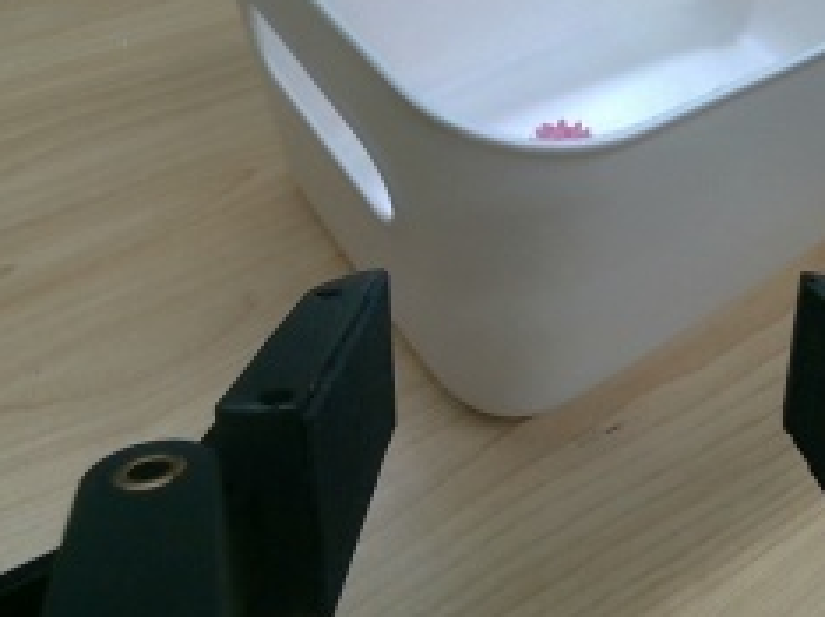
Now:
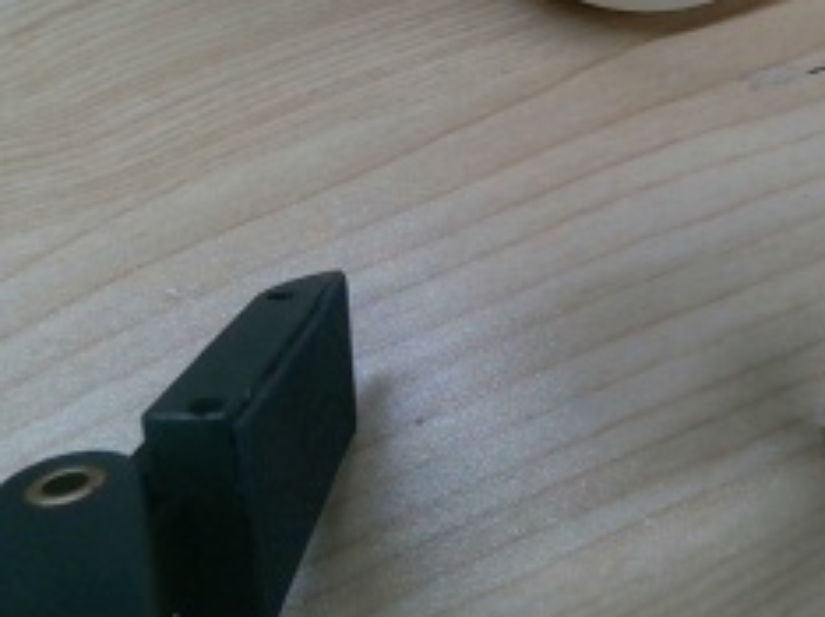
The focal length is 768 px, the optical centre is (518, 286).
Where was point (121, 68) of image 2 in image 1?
hidden
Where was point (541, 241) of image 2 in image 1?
[481, 553]
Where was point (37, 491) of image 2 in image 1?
on the gripper
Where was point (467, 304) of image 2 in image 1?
[449, 594]
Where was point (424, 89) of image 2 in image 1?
[411, 466]
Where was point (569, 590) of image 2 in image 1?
out of view
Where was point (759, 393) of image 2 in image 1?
out of view
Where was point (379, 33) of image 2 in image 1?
hidden
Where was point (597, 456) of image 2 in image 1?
out of view
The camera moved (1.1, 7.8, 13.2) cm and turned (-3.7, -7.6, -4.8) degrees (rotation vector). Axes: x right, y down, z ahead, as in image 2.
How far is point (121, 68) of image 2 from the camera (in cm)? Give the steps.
Match in image 1: hidden, so can't triangulate
Estimated depth ≈ 13.8 cm
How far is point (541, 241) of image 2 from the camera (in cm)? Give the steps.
Match in image 1: (481, 553)
Lens distortion: small
With the camera's turn undone = (481, 553) rotated by (3.7, 7.6, 4.8) degrees = (563, 499)
Parallax in y = 499 − 241 = 258 px
Pixels from centre = 499 − 286 = 213 px
Depth = (focal length × move down − pixels from centre × move ahead) ÷ parallax = (768 × 7.8 − 213 × 13.2) ÷ 258 = (5990.4 − 2811.6) ÷ 258 = 3178.8 ÷ 258 = 12.3 cm
